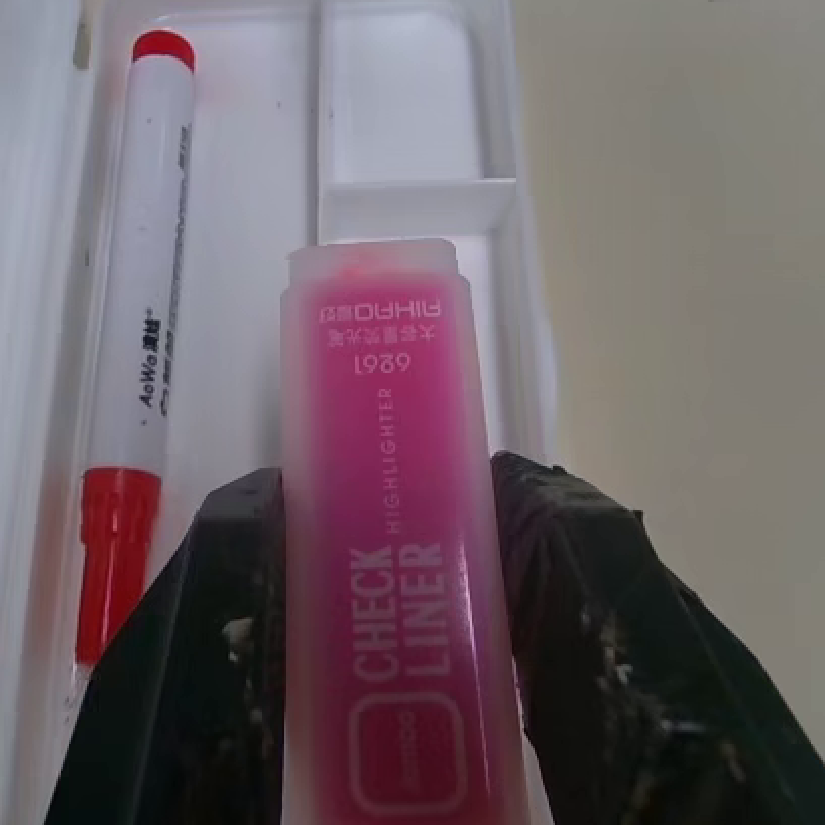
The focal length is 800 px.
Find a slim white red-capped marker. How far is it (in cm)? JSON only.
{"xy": [140, 311], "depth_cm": 14.8}
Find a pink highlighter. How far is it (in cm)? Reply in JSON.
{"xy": [404, 813], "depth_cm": 7.9}
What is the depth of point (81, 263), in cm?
15.5
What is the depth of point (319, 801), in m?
0.081
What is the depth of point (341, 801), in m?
0.081
